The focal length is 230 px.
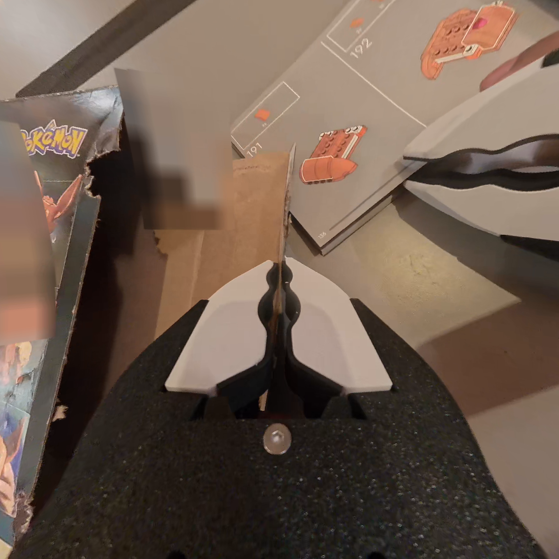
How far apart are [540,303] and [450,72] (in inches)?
5.71

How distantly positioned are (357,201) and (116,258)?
0.204 meters

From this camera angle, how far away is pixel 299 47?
0.179 m

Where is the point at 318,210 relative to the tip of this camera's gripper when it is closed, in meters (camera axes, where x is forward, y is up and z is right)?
(0.017, 0.038, 0.028)

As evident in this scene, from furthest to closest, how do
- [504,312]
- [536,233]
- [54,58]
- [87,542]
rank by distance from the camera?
[54,58], [504,312], [536,233], [87,542]

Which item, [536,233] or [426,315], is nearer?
[536,233]

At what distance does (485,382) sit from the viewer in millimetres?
132

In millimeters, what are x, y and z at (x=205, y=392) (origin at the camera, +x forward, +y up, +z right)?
(63, -30, -20)

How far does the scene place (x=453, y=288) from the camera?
14.0 centimetres

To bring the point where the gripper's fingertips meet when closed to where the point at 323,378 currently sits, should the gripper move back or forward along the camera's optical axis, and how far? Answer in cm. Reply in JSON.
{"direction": "back", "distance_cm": 7.8}

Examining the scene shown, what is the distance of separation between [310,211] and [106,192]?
0.191 metres

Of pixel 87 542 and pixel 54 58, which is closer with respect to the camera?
pixel 87 542

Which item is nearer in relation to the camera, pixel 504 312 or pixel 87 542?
pixel 87 542

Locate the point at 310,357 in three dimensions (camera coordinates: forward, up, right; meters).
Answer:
(0.072, -0.024, 0.009)

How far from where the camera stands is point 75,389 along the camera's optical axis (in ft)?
0.681

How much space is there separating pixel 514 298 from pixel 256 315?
147 millimetres

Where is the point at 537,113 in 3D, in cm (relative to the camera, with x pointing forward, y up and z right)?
(8.4, 5.9, 9.2)

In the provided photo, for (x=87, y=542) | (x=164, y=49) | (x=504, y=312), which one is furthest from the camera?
(x=164, y=49)

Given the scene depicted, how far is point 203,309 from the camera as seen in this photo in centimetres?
9.0

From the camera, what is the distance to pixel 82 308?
213 mm

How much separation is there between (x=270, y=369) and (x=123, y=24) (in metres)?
0.356

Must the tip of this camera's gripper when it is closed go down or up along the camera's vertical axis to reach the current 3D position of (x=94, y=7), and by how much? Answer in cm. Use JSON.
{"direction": "up", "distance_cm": 27.6}

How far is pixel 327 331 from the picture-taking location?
8.1cm

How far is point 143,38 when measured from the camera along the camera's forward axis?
22.4 centimetres

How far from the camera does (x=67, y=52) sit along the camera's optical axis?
251 millimetres

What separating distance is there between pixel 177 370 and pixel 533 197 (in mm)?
150

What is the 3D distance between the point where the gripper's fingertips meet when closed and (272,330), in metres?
0.044
